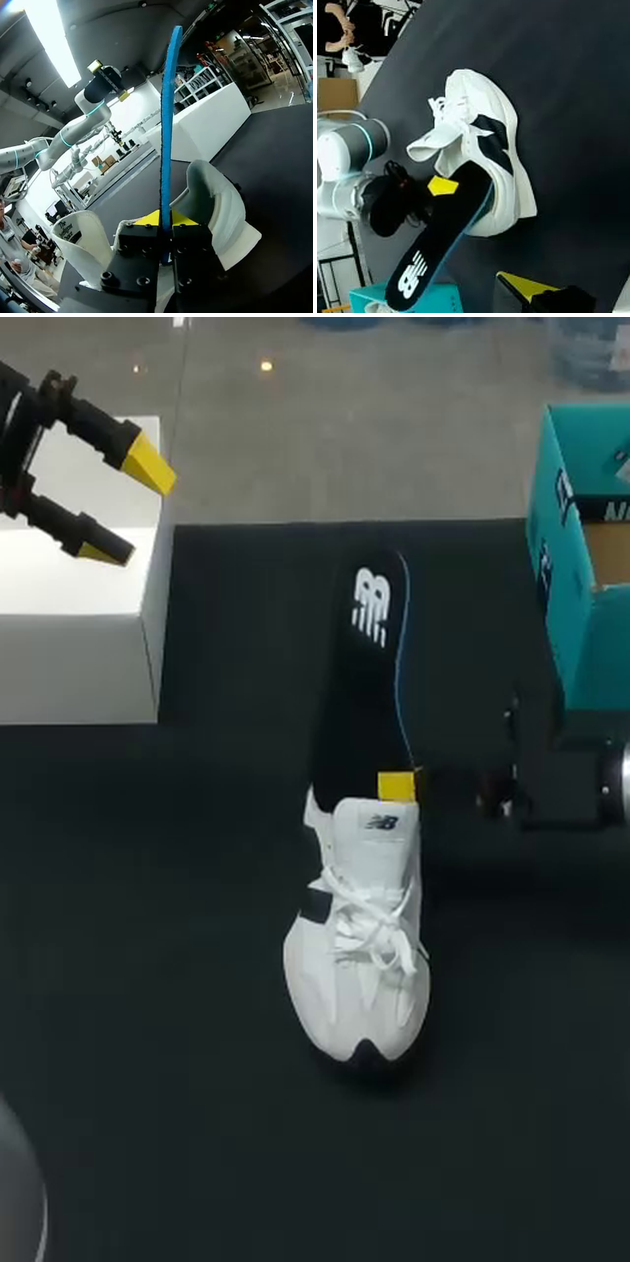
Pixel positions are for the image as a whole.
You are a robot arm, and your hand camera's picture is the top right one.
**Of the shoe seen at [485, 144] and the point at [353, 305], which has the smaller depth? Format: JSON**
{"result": "shoe seen at [485, 144]"}

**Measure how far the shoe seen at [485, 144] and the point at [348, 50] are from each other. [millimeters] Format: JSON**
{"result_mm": 1527}

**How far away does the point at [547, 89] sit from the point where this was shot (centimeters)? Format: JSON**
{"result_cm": 37.0}

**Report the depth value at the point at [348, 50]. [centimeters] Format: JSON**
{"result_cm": 145.4}

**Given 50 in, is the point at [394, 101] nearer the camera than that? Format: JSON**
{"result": true}

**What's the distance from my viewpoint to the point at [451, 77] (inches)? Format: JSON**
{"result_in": 17.4}

